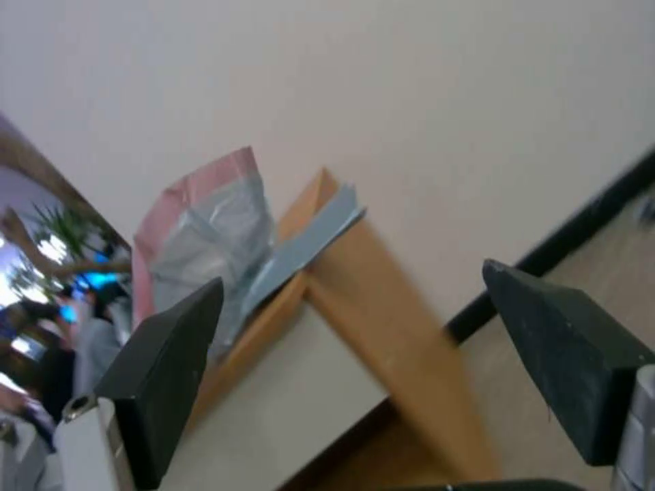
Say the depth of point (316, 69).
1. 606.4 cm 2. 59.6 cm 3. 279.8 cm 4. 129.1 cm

2

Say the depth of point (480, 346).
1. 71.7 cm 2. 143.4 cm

1

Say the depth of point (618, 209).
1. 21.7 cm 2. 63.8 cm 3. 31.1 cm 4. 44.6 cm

2

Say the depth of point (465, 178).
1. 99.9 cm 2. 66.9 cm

2

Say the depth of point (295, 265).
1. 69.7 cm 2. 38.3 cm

2

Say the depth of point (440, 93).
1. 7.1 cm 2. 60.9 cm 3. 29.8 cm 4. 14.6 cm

2

